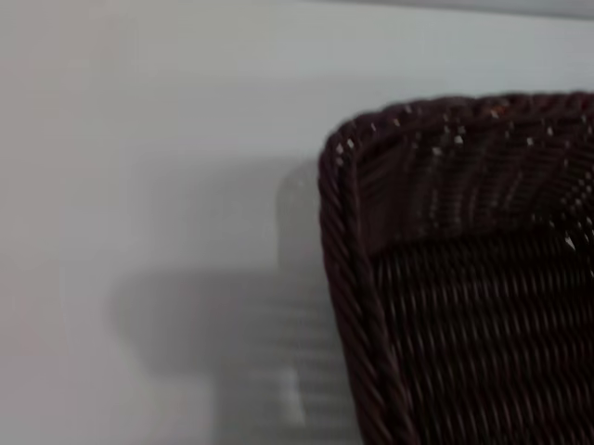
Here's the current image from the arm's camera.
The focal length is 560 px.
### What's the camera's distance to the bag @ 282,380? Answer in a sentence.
I can't tell, because I don't see any bag.

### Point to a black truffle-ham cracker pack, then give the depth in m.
This image doesn't seem to have a black truffle-ham cracker pack in it.

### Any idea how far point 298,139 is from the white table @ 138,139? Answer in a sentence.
Going straight from point 298,139 to the white table @ 138,139 covers 0.104 m.

